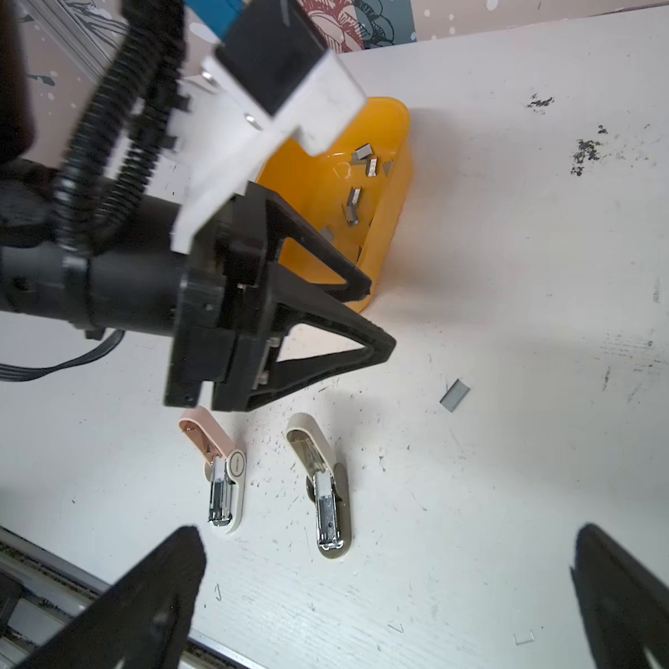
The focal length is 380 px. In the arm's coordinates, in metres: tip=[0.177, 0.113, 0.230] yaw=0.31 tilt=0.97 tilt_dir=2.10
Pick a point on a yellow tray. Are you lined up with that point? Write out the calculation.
Yellow tray: at (380, 124)
Where the gripper would land if it went straight down: (473, 534)
Offset right in the image ≈ -0.059 m
Offset up in the image ≈ 0.397 m
Image right, in the arm's axes = (cos(yaw), sin(yaw)) = (cos(0.31), sin(0.31)) = (0.952, 0.305)
Image up, in the arm's axes = (-sin(yaw), cos(yaw)) = (-0.305, 0.952)
Move = offset right · image right + offset up · image up = -0.059 · (0.952, 0.305) + 0.397 · (-0.305, 0.952) = (-0.177, 0.360) m
Goal = tip + move = (0.177, 0.113) + (-0.177, 0.360) = (0.000, 0.473) m
Distance to move = √((-0.177)² + 0.360²) = 0.401 m
Lined up (within 0.02 m)? 0.401 ≥ 0.02, so no
